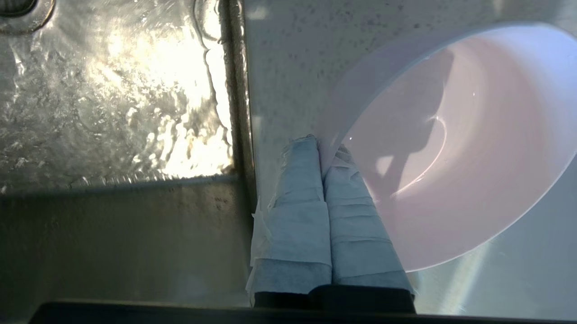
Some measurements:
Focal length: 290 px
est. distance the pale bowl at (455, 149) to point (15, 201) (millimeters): 549
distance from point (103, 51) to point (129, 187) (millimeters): 192
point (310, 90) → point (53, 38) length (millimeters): 357
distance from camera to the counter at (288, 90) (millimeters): 180
